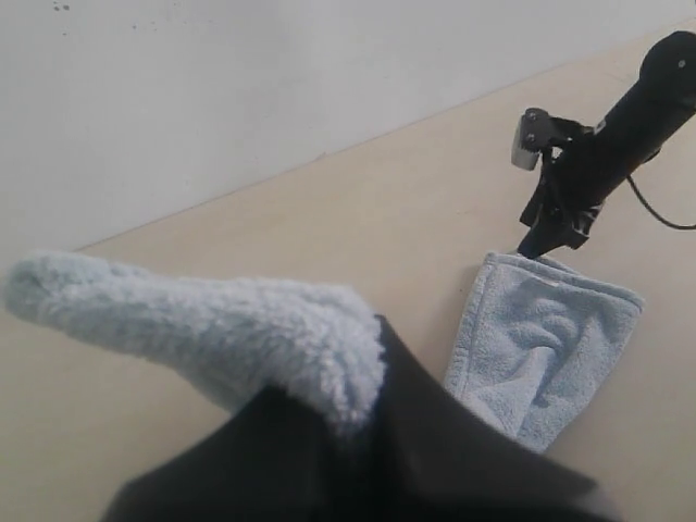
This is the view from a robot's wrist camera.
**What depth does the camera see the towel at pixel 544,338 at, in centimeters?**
59 cm.

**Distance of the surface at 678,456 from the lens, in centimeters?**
50 cm.

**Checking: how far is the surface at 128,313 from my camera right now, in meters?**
0.10 m.

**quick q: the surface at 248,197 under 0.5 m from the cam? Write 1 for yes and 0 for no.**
0

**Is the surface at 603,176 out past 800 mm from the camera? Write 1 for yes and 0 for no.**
0

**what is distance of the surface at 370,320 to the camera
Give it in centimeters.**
11 cm.

